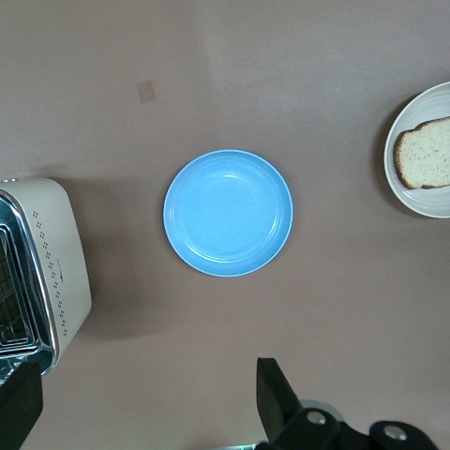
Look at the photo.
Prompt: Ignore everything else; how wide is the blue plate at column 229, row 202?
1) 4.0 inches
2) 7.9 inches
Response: 2

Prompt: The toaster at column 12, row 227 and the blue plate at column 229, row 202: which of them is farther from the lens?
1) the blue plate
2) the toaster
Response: 1

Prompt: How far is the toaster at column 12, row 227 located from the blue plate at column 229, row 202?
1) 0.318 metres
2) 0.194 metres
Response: 1

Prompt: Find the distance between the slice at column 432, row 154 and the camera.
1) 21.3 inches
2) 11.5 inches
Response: 1

